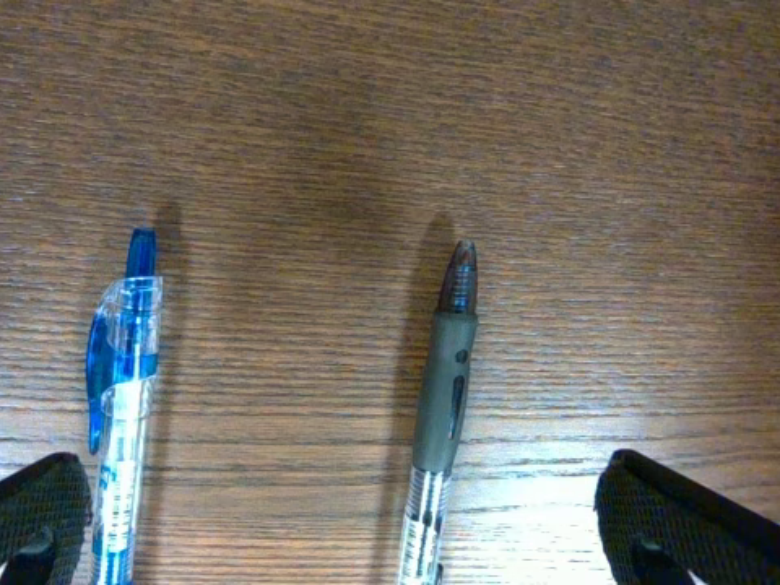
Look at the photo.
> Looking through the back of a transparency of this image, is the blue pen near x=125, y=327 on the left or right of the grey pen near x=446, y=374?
right
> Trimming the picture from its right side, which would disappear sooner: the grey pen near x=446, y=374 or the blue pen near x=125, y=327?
the grey pen
